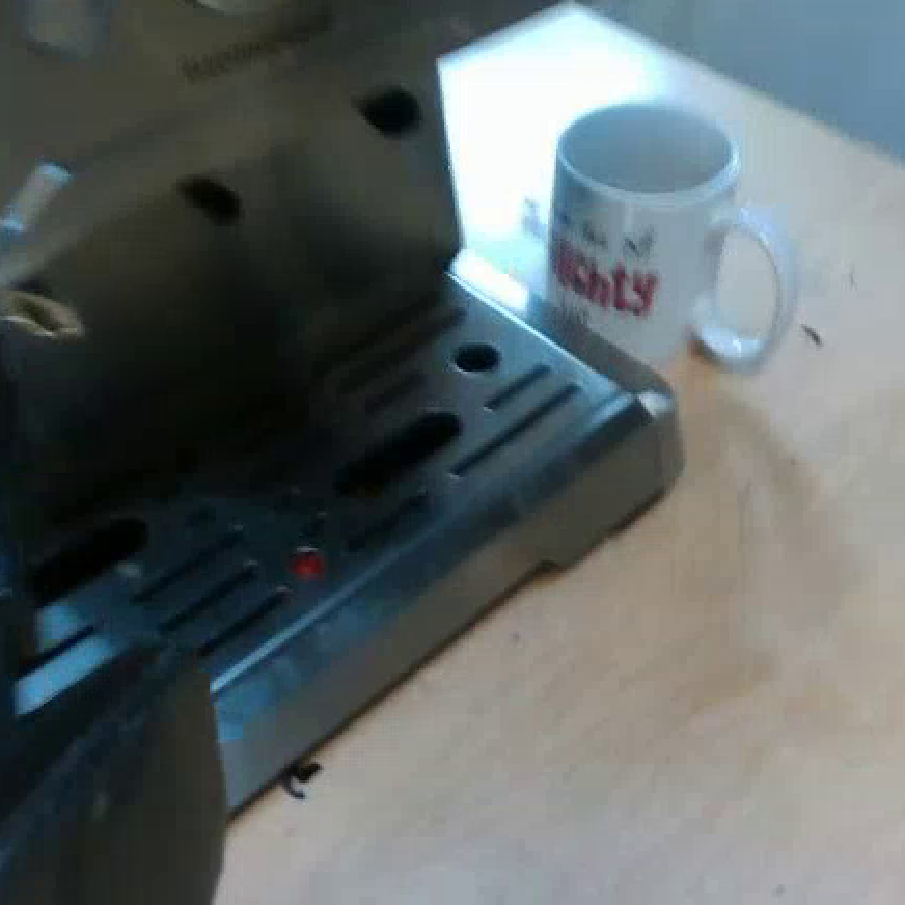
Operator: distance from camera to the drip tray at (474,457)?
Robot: 45.3 centimetres
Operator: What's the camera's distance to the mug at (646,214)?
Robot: 51.3 centimetres
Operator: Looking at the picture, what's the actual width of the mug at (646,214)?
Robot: 10.2 centimetres
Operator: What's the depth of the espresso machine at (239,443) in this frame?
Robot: 45.4 centimetres
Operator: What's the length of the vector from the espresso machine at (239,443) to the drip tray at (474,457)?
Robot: 8.4 centimetres
